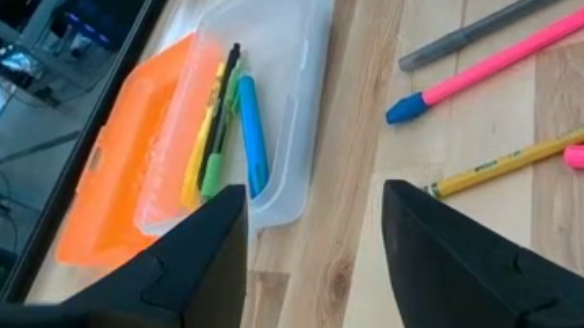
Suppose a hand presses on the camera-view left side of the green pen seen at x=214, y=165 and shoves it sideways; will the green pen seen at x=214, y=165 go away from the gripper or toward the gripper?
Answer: Toward the gripper
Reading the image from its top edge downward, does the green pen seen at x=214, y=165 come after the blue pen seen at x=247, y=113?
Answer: Yes
